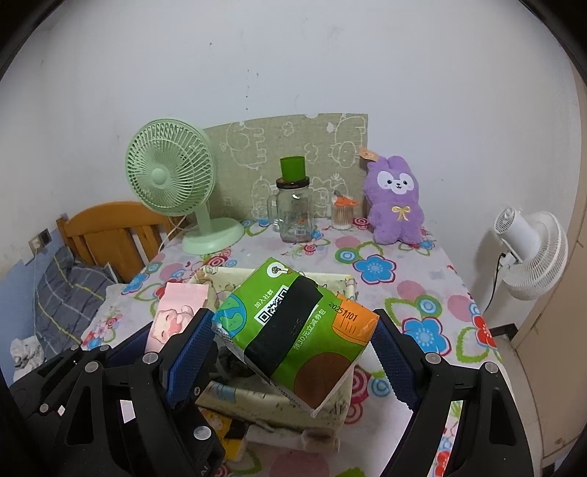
In this photo, of the point at (x=427, y=91) and the point at (x=393, y=354), the one closer to the camera is the point at (x=393, y=354).
In this photo, of the point at (x=182, y=305) and the point at (x=282, y=114), the one closer to the camera is the point at (x=182, y=305).
In this photo, of the point at (x=267, y=324) and the point at (x=447, y=139), the one closer to the camera is the point at (x=267, y=324).
The range from the camera to the point at (x=152, y=250) is 71 centimeters.
The straight-line distance between the point at (x=282, y=114) and the point at (x=267, y=324) is 53 centimeters.
The point at (x=182, y=305) lies at a distance from the point at (x=393, y=354) of about 12 centimeters.
